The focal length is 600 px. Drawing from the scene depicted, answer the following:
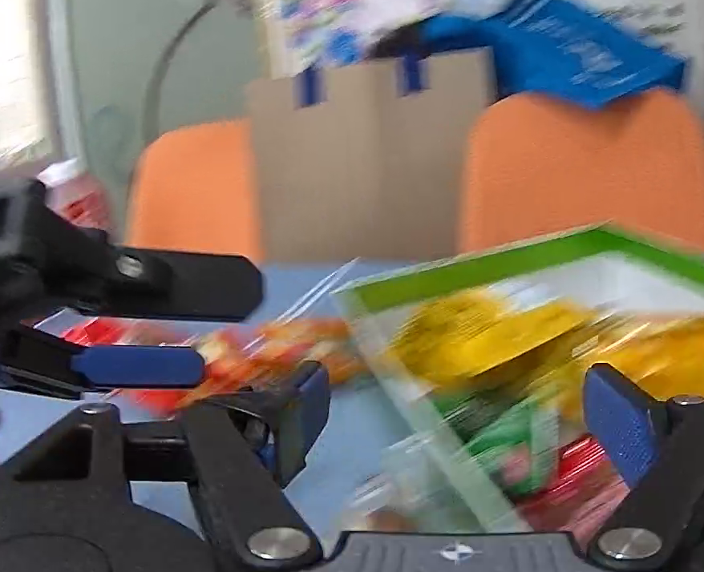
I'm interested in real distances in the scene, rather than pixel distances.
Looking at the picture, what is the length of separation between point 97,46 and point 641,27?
1322 millimetres

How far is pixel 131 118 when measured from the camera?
1.440 meters

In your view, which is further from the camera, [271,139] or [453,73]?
[271,139]

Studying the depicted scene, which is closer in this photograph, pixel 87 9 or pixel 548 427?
pixel 548 427

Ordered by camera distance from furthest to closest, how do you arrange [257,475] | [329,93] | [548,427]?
[329,93], [548,427], [257,475]

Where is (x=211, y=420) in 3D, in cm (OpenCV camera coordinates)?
(-2.2, 2.1, 9.0)

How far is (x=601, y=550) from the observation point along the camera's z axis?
5.5 cm

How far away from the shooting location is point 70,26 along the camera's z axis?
55.84 inches

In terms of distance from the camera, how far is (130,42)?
136.2 centimetres

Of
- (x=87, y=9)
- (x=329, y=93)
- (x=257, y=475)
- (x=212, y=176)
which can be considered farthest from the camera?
(x=87, y=9)

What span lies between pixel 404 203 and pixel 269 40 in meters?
0.513

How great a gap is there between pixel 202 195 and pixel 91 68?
2.199ft

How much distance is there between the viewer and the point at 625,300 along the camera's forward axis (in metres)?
0.394

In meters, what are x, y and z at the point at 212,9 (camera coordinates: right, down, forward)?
(-0.344, -0.619, 1.245)

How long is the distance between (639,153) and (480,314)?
0.554 metres

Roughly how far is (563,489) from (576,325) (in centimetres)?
8.4

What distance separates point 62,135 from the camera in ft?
5.108

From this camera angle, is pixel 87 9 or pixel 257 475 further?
pixel 87 9

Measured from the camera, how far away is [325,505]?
28.4cm

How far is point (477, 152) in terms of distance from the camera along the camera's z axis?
78.5 centimetres

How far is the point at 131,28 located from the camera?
134.6 cm

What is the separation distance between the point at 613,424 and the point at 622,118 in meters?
0.726

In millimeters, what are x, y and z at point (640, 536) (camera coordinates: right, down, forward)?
(30, 29, 56)
